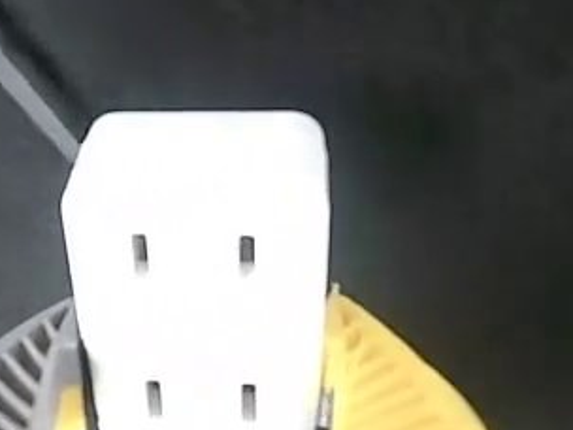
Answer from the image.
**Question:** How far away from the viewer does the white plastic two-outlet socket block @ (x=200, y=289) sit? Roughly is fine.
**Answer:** 108 millimetres

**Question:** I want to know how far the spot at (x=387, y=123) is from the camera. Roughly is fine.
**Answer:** 146 millimetres

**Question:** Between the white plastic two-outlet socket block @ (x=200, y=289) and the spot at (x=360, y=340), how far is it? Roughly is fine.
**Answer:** 26 millimetres

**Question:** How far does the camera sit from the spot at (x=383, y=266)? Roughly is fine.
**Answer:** 160 millimetres

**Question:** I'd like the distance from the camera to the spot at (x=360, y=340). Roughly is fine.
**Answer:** 121 millimetres

